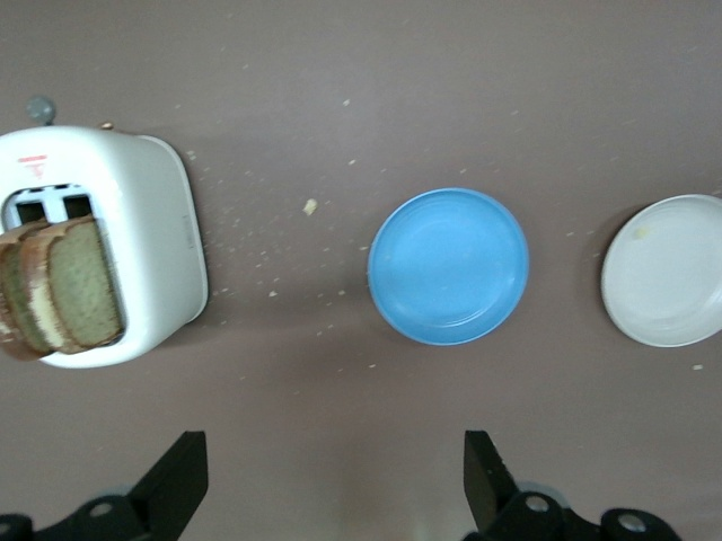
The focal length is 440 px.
Measured lengthwise in real life, which is shorter, the blue plate at [449, 256] or the bread slice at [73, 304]?
[A] the bread slice [B] the blue plate
[A] the bread slice
compared to the bread slice, is the blue plate at [449, 256] closer to or farther from the camera?
[A] closer [B] farther
[B] farther
Toward the bread slice in the image: is the white toaster moved up or down?
[A] up [B] down
[B] down
Looking at this image, is the bread slice placed to the right or the left of the blue plate at [449, 256]?
[A] right [B] left
[B] left
